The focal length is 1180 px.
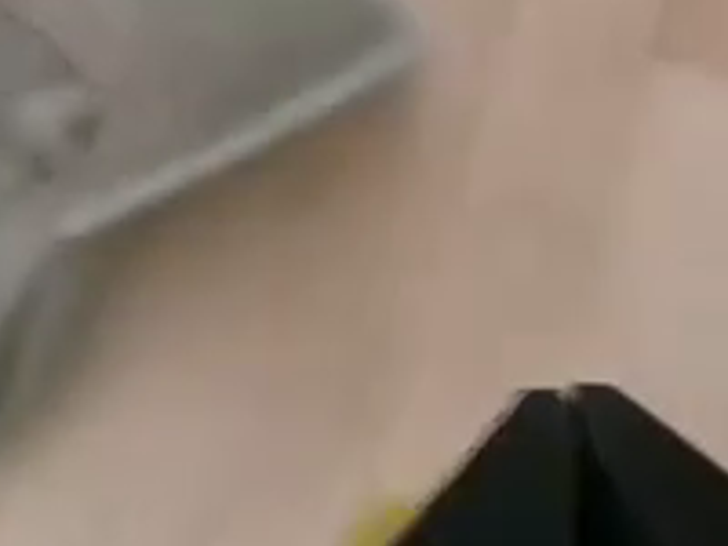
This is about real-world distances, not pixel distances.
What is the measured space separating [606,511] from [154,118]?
0.31m

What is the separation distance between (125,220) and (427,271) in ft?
0.30

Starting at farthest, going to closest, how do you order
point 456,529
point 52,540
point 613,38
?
point 613,38
point 52,540
point 456,529

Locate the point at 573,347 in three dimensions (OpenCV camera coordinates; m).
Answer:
(0.061, 0.022, 0.341)

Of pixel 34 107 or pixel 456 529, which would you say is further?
pixel 34 107

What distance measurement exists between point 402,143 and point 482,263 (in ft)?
0.16

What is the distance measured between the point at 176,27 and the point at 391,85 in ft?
0.24

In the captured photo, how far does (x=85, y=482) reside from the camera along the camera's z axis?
323 millimetres

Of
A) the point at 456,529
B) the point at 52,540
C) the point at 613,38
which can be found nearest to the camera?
the point at 456,529

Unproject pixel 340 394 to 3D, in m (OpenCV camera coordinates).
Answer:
(-0.006, 0.034, 0.334)

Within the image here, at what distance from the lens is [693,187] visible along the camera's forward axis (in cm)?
36.6

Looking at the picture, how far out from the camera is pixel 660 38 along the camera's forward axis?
394 millimetres

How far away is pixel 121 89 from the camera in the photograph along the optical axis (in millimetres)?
381

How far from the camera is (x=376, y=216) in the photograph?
36.1cm

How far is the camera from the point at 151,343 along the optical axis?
342 millimetres

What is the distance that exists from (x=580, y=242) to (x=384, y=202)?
6.2 centimetres

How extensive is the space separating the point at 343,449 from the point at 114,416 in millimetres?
64

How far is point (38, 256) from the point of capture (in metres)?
0.33

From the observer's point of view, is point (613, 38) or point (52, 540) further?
point (613, 38)

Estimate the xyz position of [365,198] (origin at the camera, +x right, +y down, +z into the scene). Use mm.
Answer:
(1, -23, 364)

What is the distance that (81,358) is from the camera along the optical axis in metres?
0.34

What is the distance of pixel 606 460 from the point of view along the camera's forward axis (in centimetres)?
8.9
